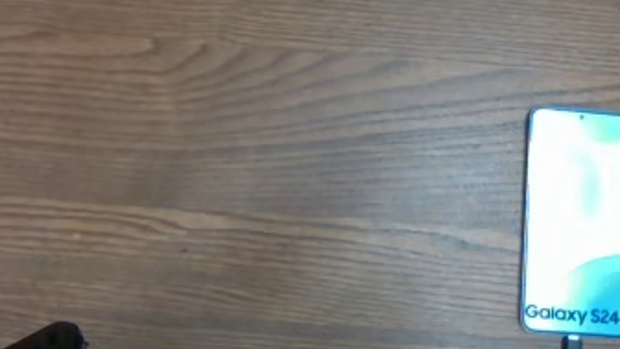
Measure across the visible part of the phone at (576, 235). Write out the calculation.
Real size ≈ 15.7 cm
Edges: (576, 332), (578, 109)
Size in the image = √((578 − 576)² + (332 − 109)²) = 223 px
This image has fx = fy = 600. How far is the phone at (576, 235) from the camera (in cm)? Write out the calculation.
Depth = focal length × real size / size in the image = 600 × 15.7 / 223 = 42.2 cm
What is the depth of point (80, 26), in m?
0.438
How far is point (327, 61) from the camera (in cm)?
44.2
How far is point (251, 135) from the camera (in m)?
0.430
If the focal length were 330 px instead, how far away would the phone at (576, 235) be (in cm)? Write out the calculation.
Depth = focal length × real size / size in the image = 330 × 15.7 / 223 = 23.2 cm
